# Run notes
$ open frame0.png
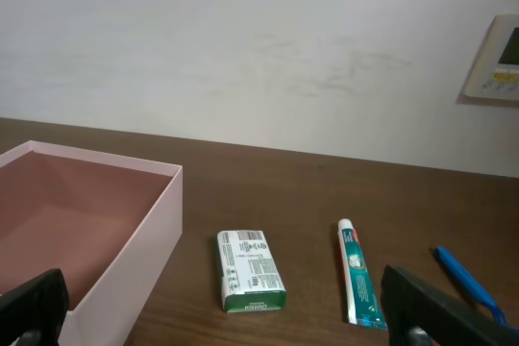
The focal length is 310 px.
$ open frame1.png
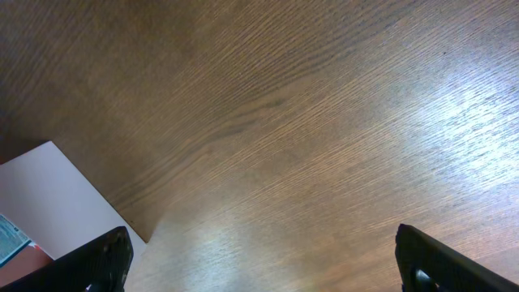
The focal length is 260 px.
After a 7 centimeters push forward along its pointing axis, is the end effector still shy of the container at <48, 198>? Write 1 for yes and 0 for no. 1
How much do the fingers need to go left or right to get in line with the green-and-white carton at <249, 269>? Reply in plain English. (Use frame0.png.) Approximately 3.0 centimeters right.
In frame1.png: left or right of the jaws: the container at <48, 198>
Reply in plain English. My answer: left.
